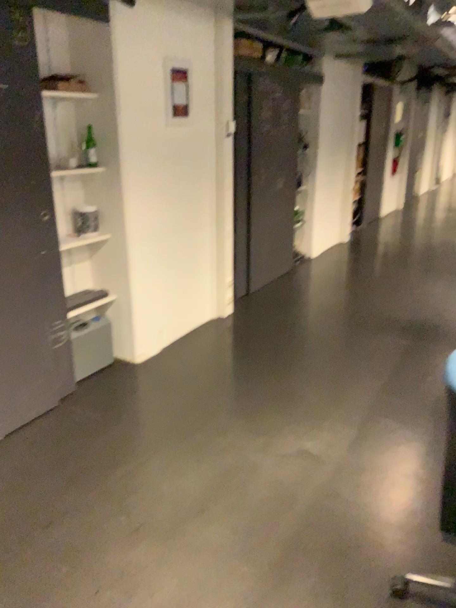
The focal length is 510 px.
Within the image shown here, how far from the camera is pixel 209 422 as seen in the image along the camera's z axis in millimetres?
2727

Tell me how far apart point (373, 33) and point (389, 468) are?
263cm

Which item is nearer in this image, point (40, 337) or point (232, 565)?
point (232, 565)

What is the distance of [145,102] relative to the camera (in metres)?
3.05

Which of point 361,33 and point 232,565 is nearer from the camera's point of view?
point 232,565

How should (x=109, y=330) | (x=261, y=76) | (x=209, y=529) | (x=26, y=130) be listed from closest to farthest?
(x=209, y=529) → (x=26, y=130) → (x=109, y=330) → (x=261, y=76)

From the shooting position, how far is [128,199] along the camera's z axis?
304 centimetres

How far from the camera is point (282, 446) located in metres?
2.53

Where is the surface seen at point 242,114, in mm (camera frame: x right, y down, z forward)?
(126, -1512, 4184)

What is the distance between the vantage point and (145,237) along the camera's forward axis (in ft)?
10.7

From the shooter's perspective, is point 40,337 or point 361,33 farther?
point 361,33

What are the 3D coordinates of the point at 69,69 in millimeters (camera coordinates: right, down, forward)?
(-899, -1299, 2883)

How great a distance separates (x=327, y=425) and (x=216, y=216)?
6.38ft

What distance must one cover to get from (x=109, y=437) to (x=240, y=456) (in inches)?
26.9

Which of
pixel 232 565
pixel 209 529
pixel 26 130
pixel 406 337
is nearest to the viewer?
pixel 232 565

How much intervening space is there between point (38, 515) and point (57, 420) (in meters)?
0.75

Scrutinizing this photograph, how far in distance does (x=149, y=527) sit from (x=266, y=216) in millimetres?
3385

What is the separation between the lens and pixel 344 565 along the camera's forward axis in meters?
1.83

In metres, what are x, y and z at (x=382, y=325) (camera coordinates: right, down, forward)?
(1.25, 0.23, 4.08)

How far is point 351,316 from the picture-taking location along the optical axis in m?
4.28

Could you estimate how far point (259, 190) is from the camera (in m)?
4.73

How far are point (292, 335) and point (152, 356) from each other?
1.09 metres

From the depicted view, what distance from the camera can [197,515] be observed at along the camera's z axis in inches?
81.3
